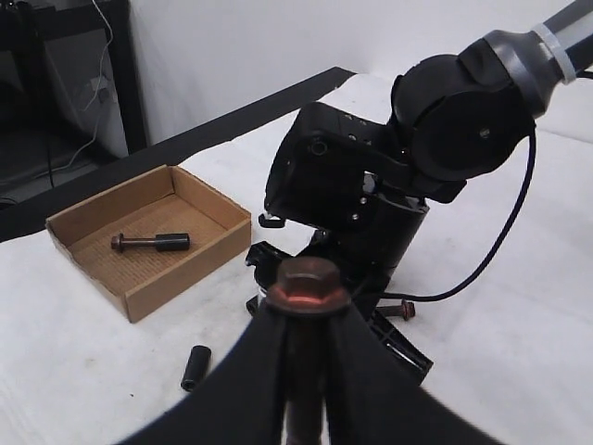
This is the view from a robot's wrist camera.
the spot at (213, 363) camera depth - 397 millimeters.
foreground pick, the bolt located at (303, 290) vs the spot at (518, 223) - The bolt located at (303, 290).
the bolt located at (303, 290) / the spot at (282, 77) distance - 1030 millimeters.
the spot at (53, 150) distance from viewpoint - 2061 millimeters.
